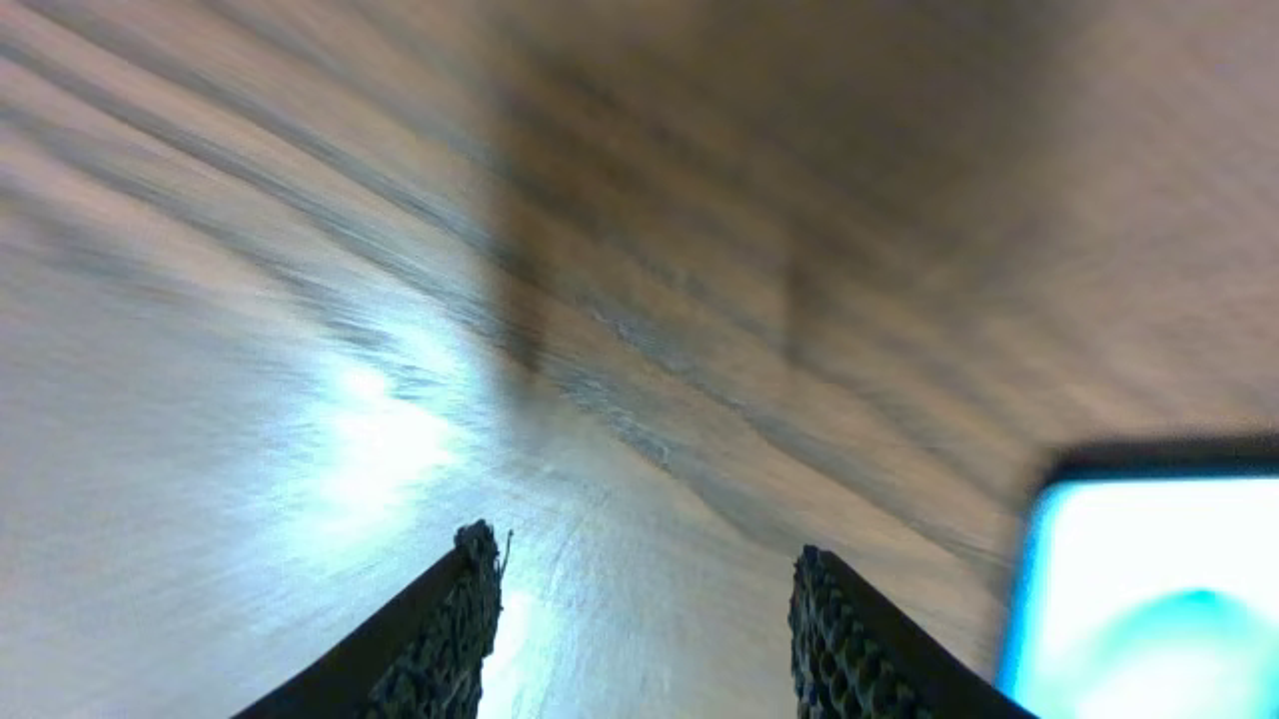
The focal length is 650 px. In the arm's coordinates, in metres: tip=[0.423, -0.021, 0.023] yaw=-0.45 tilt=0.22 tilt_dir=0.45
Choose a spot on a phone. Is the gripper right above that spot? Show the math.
Phone: pixel (1144, 618)
Where the gripper would land: (615, 482)
Gap right in the image ≈ 0.117 m
Gap up in the image ≈ -0.035 m
Image right, in the arm's axes = (cos(yaw), sin(yaw)) = (cos(-0.45), sin(-0.45)) = (0.900, -0.435)
Image up, in the arm's axes = (-sin(yaw), cos(yaw)) = (0.435, 0.900)
Move = gap right × image right + gap up × image up = 0.117 × (0.900, -0.435) + (-0.035) × (0.435, 0.900) = (0.090, -0.082) m
Target = tip + move = (0.423, -0.021) + (0.090, -0.082) = (0.513, -0.103) m
Distance to move = √(0.090² + (-0.082)²) = 0.122 m
Lined up (within 0.02 m)? 0.122 ≥ 0.02, so no
